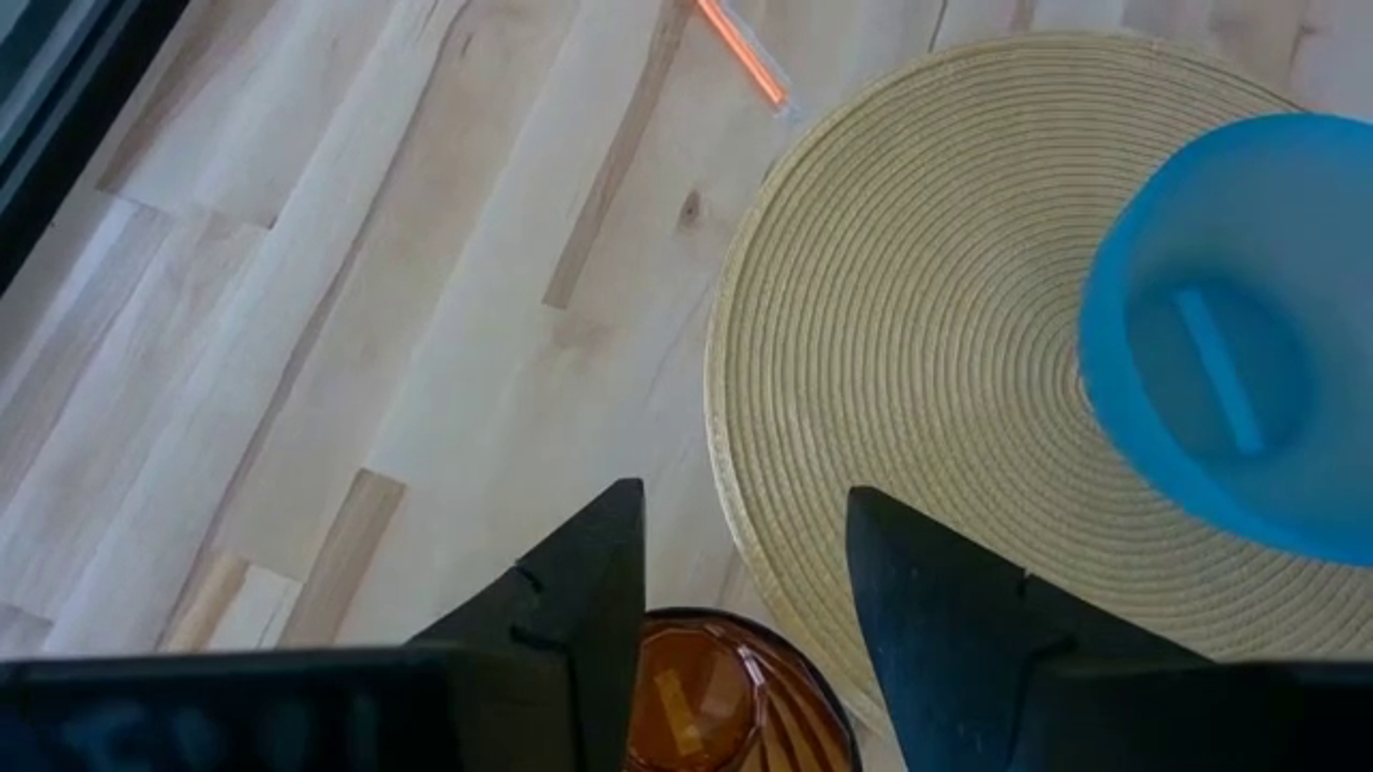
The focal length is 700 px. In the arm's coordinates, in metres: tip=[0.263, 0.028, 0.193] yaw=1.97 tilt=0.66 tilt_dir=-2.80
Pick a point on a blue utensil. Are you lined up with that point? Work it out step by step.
Blue utensil: pixel (1217, 369)
Going straight down, the gripper lands at: (699, 574)
Gap right in the image ~ 0.234 m
Gap up in the image ~ 0.088 m
Image right, in the arm's axes = (cos(yaw), sin(yaw)) = (cos(1.97), sin(1.97)) = (-0.389, 0.921)
Image up, in the arm's axes = (-sin(yaw), cos(yaw)) = (-0.921, -0.389)
Move = gap right * image right + gap up * image up = 0.234 * (-0.389, 0.921) + 0.088 * (-0.921, -0.389) = (-0.172, 0.181) m
Target = tip + move = (0.263, 0.028) + (-0.172, 0.181) = (0.091, 0.209) m
Distance to move = sqrt((-0.172)**2 + 0.181**2) = 0.250 m
Lined up (within 0.02 m)? 0.250 >= 0.02, so no
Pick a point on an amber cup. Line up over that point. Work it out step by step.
Amber cup: pixel (698, 691)
Going straight down, the gripper lands at: (699, 574)
Gap right in the image ~ -0.001 m
Gap up in the image ~ -0.045 m
Image right, in the arm's axes = (cos(yaw), sin(yaw)) = (cos(1.97), sin(1.97)) = (-0.389, 0.921)
Image up, in the arm's axes = (-sin(yaw), cos(yaw)) = (-0.921, -0.389)
Move = gap right * image right + gap up * image up = -0.001 * (-0.389, 0.921) + (-0.045) * (-0.921, -0.389) = (0.042, 0.017) m
Target = tip + move = (0.263, 0.028) + (0.042, 0.017) = (0.305, 0.045) m
Distance to move = sqrt(0.042**2 + 0.017**2) = 0.045 m
Already lined up (within 0.02 m)? 0.045 >= 0.02, so no
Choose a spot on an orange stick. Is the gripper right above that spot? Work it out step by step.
Orange stick: pixel (743, 50)
Going straight down, the gripper lands at: (699, 574)
Gap right in the image ~ 0.022 m
Gap up in the image ~ 0.250 m
Image right, in the arm's axes = (cos(yaw), sin(yaw)) = (cos(1.97), sin(1.97)) = (-0.389, 0.921)
Image up, in the arm's axes = (-sin(yaw), cos(yaw)) = (-0.921, -0.389)
Move = gap right * image right + gap up * image up = 0.022 * (-0.389, 0.921) + 0.250 * (-0.921, -0.389) = (-0.239, -0.077) m
Target = tip + move = (0.263, 0.028) + (-0.239, -0.077) = (0.024, -0.049) m
Distance to move = sqrt((-0.239)**2 + (-0.077)**2) = 0.251 m
Lined up (within 0.02 m)? 0.251 >= 0.02, so no
